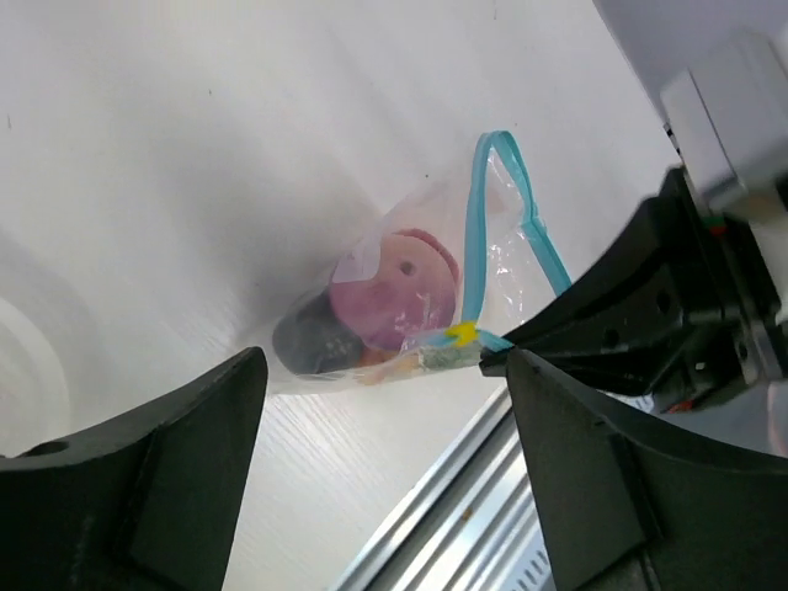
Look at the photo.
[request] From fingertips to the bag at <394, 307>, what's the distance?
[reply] The fingertips are 12.6 centimetres from the bag at <394, 307>.
